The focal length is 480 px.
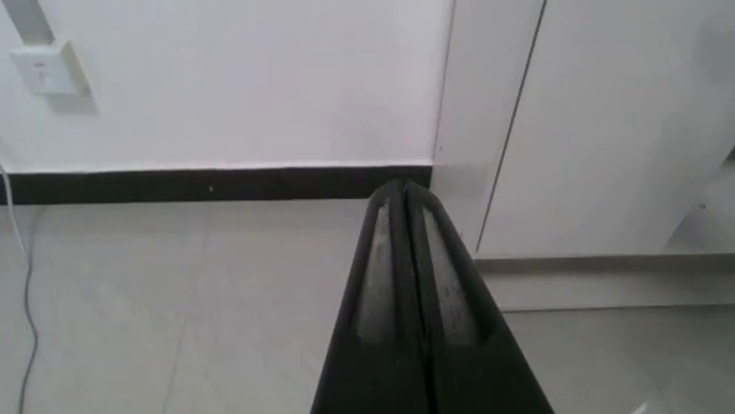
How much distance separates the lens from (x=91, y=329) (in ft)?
1.940

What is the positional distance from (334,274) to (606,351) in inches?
14.49

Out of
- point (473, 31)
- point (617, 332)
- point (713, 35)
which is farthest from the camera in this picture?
point (617, 332)

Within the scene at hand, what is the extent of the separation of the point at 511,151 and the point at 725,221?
0.351 meters

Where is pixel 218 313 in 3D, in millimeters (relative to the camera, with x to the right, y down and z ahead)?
(-193, 138, 613)

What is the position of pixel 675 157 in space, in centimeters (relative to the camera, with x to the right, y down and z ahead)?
(29.2, -4.7, 45.7)

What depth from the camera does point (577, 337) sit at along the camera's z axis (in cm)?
62.0

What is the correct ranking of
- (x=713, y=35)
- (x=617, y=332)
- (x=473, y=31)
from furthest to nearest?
(x=617, y=332) → (x=473, y=31) → (x=713, y=35)

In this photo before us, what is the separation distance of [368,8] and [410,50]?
0.249 ft

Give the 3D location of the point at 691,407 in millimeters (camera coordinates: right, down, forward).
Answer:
(385, 238, 563)

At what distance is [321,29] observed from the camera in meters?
0.584

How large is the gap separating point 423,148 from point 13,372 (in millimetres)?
594

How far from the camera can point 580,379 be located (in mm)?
580

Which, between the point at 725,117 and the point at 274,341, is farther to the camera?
the point at 274,341

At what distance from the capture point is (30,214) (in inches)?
27.84

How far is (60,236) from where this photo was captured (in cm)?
68.4

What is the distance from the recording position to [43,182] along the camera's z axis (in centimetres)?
68.9

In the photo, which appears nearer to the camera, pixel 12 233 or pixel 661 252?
pixel 661 252

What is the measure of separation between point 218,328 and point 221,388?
3.13 inches

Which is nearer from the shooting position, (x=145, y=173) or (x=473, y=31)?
(x=473, y=31)

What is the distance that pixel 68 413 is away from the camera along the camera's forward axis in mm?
523

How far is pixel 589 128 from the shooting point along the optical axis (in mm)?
426

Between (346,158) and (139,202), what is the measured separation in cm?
32.2
